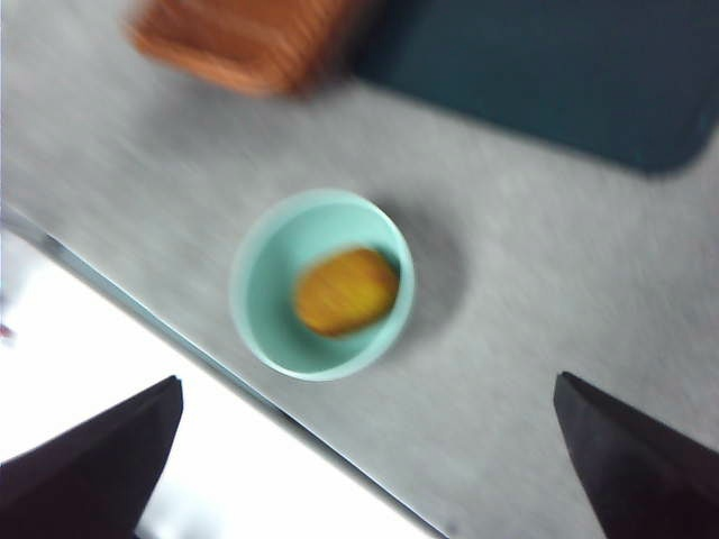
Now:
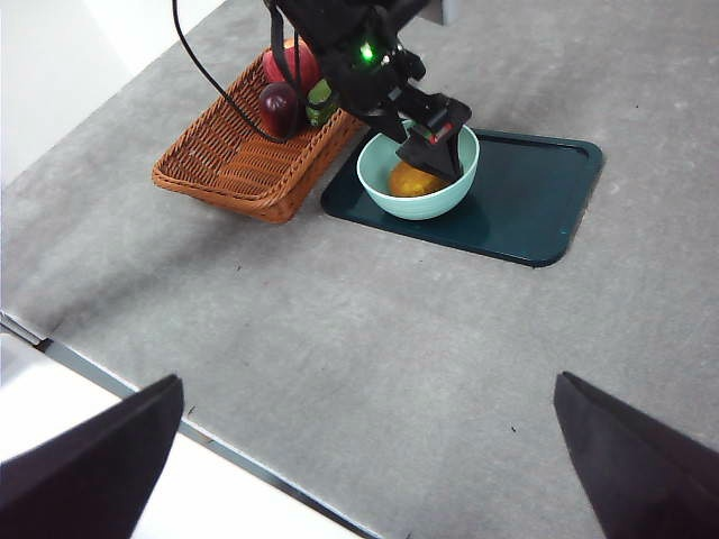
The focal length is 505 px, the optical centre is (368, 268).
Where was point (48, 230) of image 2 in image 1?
[29, 93]
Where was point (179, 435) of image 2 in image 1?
[199, 371]
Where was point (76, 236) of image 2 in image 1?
[59, 102]
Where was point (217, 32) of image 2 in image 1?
out of view
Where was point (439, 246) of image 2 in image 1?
[513, 143]
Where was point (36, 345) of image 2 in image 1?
[39, 242]
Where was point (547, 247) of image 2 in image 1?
[675, 151]
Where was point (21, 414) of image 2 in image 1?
[37, 330]
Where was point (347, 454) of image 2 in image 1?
[384, 420]
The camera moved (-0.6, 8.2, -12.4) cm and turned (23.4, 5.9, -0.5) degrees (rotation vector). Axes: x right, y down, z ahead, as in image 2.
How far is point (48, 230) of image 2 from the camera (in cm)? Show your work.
Match in image 1: (29, 93)
Lens distortion: small
Without the rotation = (29, 93) rotated by (-23.4, -5.9, 0.5) degrees = (-29, 298)
Disparity in x = -29 - 48 = -77 px
Pixels from centre = -29 - 368 = -397 px
Depth = (focal length · move right - pixels from centre · move ahead) / disparity = (505 · (-0.6) - (-397) · (-12.4)) / (-77) = (-303 - 4922.8) / (-77) = -5225.8 / (-77) = 67.9 cm
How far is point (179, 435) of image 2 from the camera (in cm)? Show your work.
Match in image 1: (199, 371)
Lens distortion: small
Without the rotation = (199, 371) rotated by (-23.4, -5.9, 0.5) degrees = (95, 631)
Disparity in y = 631 - 435 = 196 px
Pixels from centre = 631 - 268 = 363 px
Depth = (focal length · move down - pixels from centre · move ahead) / disparity = (505 · 8.2 - 363 · (-12.4)) / 196 = (4141 - (-4501.2)) / 196 = 8642.2 / 196 = 44.1 cm
